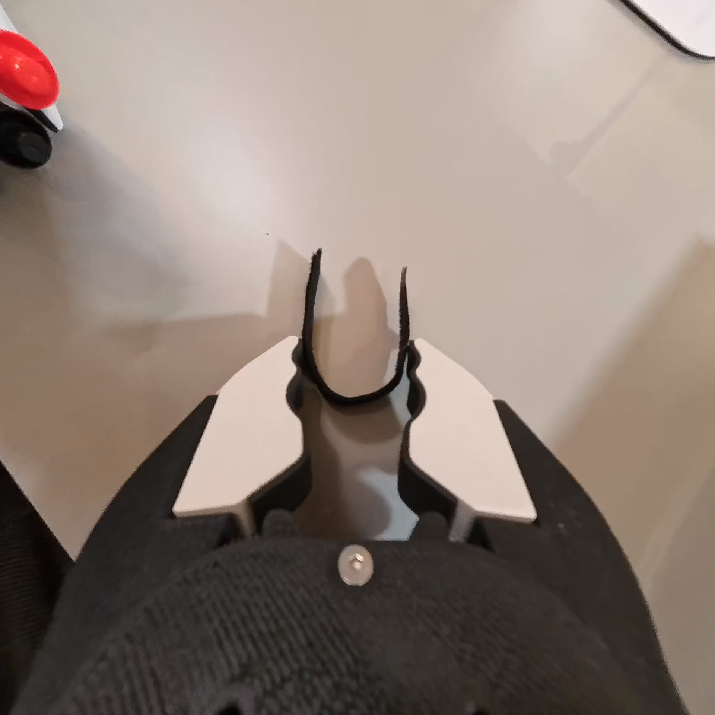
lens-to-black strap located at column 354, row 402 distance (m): 0.142
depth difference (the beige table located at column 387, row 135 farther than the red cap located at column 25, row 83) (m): 0.085
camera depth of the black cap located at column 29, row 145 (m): 0.102
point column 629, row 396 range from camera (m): 0.158
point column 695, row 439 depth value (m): 0.156
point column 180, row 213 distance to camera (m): 0.156
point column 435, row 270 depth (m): 0.163
